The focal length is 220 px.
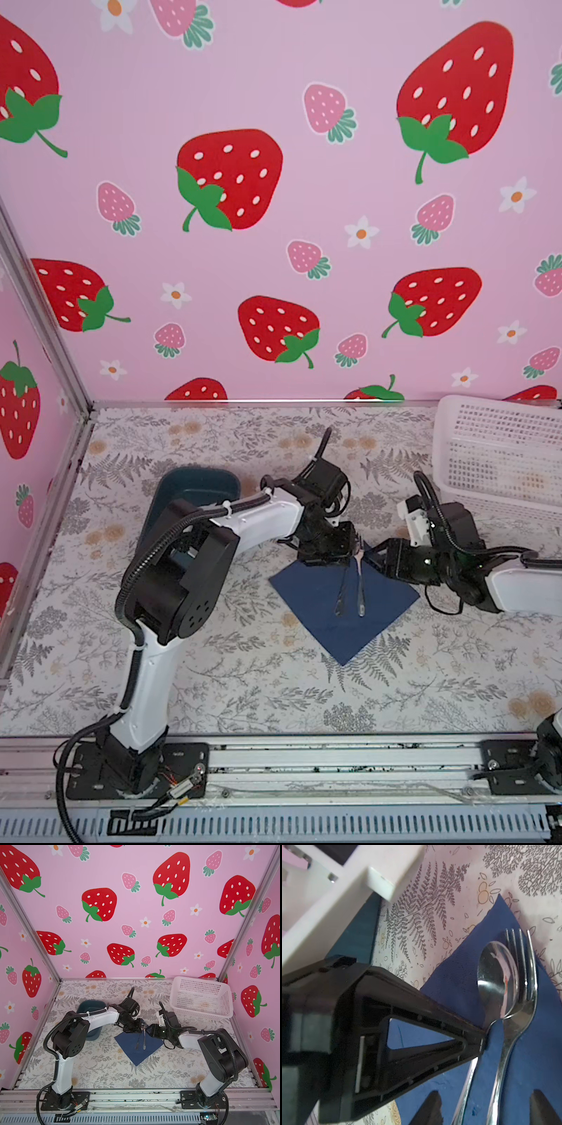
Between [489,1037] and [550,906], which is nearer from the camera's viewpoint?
[550,906]

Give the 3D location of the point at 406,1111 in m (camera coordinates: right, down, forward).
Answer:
(-0.011, 0.110, 0.225)

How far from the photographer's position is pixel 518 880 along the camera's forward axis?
0.13m

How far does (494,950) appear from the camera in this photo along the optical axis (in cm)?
13.0

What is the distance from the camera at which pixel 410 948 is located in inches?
9.85

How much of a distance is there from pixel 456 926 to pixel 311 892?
100 millimetres

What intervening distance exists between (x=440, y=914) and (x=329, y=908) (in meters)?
0.12

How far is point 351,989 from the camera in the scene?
0.11m

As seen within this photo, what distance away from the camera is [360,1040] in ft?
0.38

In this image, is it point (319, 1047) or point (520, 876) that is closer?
point (319, 1047)

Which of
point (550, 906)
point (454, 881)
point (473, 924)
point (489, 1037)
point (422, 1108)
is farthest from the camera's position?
point (454, 881)

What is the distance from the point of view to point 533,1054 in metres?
0.11

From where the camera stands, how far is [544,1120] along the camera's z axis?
2.67 inches

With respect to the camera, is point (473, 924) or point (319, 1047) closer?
point (319, 1047)

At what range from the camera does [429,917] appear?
0.22m

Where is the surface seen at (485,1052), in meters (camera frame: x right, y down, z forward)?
(0.042, 0.041, 0.142)

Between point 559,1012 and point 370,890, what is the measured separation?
0.11 m

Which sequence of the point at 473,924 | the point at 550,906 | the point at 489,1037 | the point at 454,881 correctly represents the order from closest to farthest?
the point at 550,906 → the point at 489,1037 → the point at 473,924 → the point at 454,881

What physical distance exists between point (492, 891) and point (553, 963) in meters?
0.07

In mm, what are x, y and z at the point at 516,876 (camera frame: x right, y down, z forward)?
(61, -67, 134)

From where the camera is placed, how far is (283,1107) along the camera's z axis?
0.302 ft

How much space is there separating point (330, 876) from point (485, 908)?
95 mm

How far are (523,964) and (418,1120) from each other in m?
0.09
